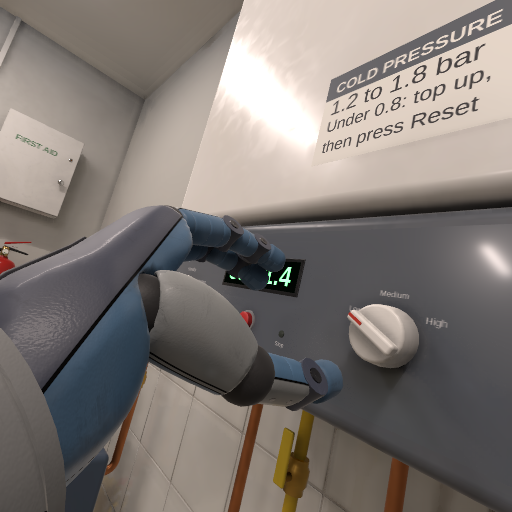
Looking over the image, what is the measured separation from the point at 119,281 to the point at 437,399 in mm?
168

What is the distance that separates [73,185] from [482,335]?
220.6cm

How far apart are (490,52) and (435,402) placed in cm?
20.8

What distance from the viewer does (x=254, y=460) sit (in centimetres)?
59.3

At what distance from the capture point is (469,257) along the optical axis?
169mm

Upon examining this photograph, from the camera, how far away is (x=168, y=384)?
88.9 cm

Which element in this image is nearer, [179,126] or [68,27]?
[179,126]

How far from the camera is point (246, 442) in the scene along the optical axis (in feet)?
1.62

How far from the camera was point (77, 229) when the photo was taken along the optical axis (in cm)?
193.6

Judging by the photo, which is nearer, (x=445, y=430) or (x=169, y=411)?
(x=445, y=430)

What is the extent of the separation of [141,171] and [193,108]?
510 millimetres

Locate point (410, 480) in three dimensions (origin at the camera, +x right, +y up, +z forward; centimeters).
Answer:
(20.2, -29.3, 40.4)

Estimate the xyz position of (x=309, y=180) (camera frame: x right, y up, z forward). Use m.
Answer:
(0.047, 0.066, 0.272)

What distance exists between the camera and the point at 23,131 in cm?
162.8

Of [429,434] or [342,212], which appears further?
[342,212]

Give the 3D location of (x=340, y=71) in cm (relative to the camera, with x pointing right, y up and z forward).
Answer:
(7.8, 17.0, 28.5)

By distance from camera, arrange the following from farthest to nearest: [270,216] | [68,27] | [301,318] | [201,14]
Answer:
[68,27] → [201,14] → [270,216] → [301,318]

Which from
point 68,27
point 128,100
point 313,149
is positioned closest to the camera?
point 313,149

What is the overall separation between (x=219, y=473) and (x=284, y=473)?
325mm

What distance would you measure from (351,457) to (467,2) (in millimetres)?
540

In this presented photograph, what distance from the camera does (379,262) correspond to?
20.6 centimetres

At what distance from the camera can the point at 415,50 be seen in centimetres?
23.0

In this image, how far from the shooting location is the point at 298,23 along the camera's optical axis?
1.200ft
